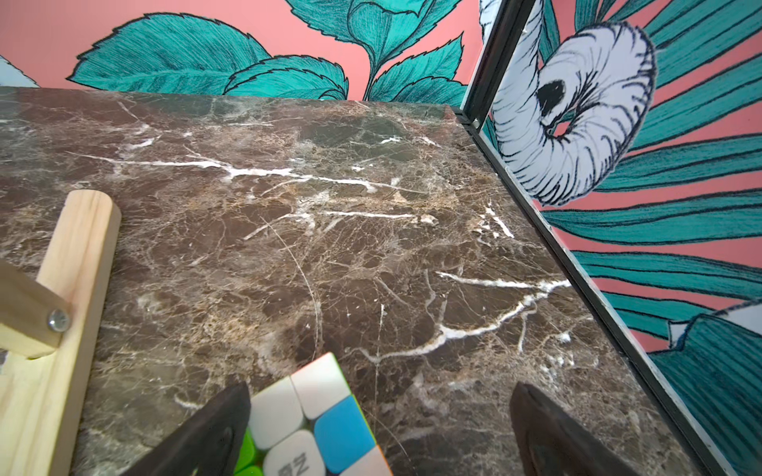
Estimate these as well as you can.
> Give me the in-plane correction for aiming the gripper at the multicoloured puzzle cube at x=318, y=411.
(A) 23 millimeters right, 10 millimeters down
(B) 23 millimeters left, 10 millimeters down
B
